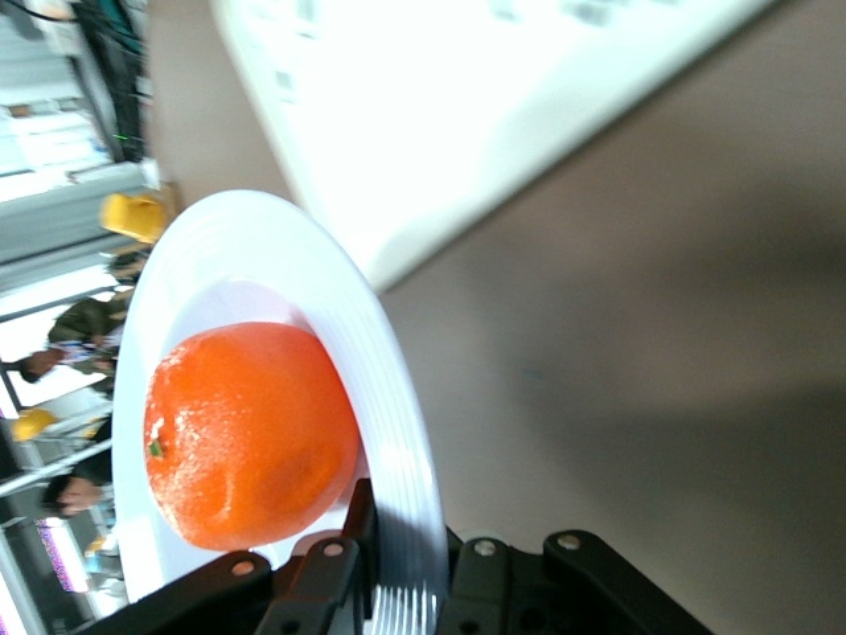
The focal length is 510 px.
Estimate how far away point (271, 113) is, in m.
0.398
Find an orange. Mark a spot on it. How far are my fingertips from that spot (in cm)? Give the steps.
Where the fingertips would meet: at (392, 506), depth ≈ 16.4 cm
Orange: at (251, 430), depth ≈ 15.0 cm
Ahead = object depth - fingertip depth = 15.0 - 16.4 = -1.4 cm
Right of the fingertips ≈ -4.0 cm
Down from the fingertips ≈ -2.7 cm
Total distance = sqrt(ahead^2 + right^2 + down^2) = sqrt((-1.4)^2 + (-4.0)^2 + (-2.7)^2) = 5.0 cm
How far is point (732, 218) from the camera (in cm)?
15.3
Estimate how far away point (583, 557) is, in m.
0.105
